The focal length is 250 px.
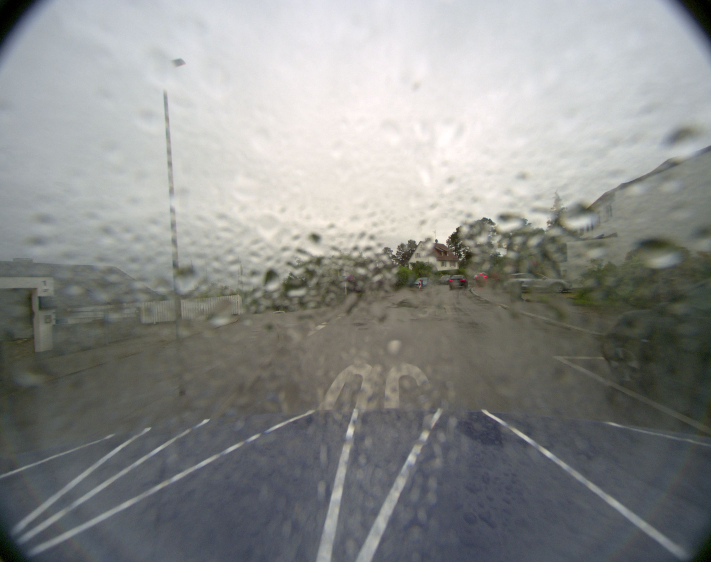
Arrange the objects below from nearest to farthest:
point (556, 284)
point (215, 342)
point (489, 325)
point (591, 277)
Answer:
point (215, 342)
point (489, 325)
point (591, 277)
point (556, 284)

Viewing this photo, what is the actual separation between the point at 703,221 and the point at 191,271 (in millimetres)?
32700

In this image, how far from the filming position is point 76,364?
20.3 feet

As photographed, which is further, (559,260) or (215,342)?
(559,260)

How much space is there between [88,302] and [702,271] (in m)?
23.3

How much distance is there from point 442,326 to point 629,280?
7758mm

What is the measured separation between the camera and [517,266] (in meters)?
22.4

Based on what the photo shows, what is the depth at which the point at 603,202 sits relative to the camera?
21.5 meters

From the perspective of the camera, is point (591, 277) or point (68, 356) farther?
point (591, 277)

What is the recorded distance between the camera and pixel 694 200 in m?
17.5

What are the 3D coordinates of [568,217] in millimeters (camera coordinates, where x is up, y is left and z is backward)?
(6943, -22331, -26334)

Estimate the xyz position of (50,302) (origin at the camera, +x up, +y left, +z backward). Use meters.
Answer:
(-0.57, 9.54, -7.76)

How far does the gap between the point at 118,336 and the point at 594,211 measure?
3600cm

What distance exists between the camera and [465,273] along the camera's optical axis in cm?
5824

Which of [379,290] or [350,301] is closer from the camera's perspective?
[350,301]

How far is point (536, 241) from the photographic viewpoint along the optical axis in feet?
85.8

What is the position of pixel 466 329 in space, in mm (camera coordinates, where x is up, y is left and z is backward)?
(-1468, -3563, -8113)

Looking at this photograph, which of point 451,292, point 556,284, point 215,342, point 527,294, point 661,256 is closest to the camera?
point 215,342

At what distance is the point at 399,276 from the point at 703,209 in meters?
23.9

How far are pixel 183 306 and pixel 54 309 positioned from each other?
4.26m

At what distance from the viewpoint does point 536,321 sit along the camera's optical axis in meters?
8.56

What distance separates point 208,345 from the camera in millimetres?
7102

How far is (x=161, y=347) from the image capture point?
280 inches
